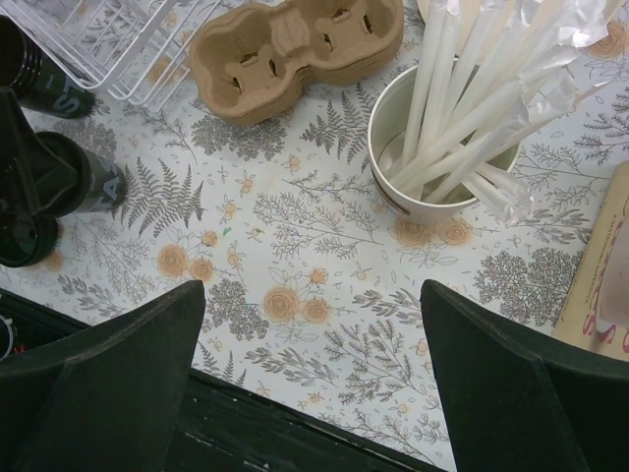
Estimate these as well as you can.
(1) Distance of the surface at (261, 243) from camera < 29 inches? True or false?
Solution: true
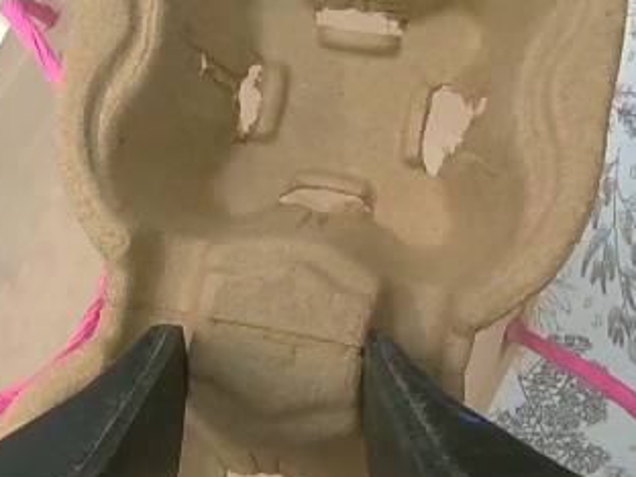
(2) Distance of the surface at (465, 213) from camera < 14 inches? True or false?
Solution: true
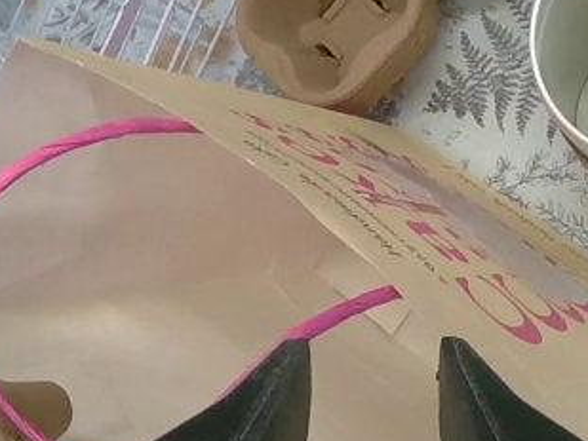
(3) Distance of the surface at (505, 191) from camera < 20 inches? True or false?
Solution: true
